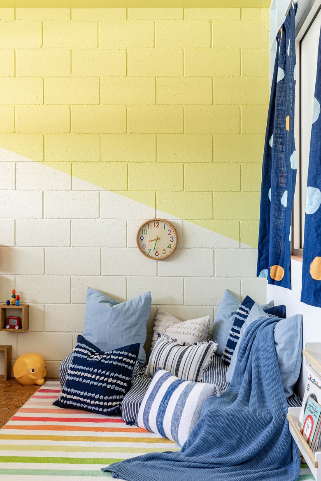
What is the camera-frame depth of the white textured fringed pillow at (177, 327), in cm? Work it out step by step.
Edges: (153, 329), (209, 329)
Real span across the view ≈ 35.8 cm
Span in the image = 209 − 153 = 56 px
Focal length ≈ 410 px
Distance from the camera = focal length × real span ÷ span in the image = 410 × 35.8 ÷ 56 = 262.1 cm
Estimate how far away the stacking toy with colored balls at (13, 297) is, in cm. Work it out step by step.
Edges: (13, 289), (13, 305)
Real span across the view ≈ 11.0 cm
Span in the image = 305 − 289 = 16 px
Distance from the camera = focal length × real span ÷ span in the image = 410 × 11.0 ÷ 16 = 281.9 cm
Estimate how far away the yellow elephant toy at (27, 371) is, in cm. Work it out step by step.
Edges: (12, 369), (46, 369)
Real span across the view ≈ 22.3 cm
Span in the image = 46 − 12 = 34 px
Distance from the camera = focal length × real span ÷ span in the image = 410 × 22.3 ÷ 34 = 268.9 cm
